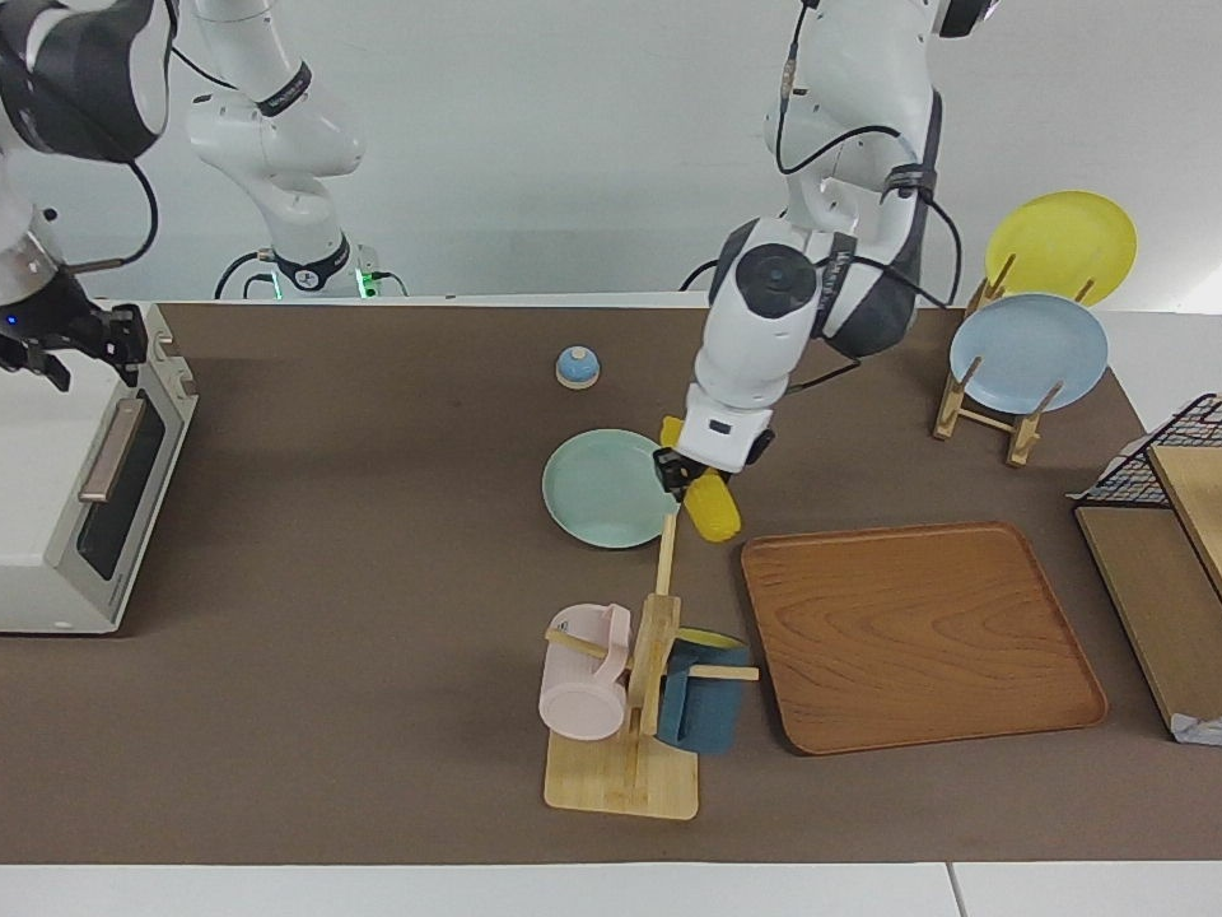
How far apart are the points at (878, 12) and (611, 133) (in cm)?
104.7
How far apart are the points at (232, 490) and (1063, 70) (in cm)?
178.9
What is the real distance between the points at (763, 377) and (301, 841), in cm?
64.3
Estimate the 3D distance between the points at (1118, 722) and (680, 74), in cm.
134.6
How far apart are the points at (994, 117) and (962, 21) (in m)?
1.05
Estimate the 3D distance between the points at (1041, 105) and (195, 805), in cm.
199.4
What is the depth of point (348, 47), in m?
1.51
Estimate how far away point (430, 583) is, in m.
0.96
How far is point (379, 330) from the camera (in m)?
1.21
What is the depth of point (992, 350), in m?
1.08
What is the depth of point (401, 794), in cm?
82.2
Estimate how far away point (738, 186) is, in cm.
181.1
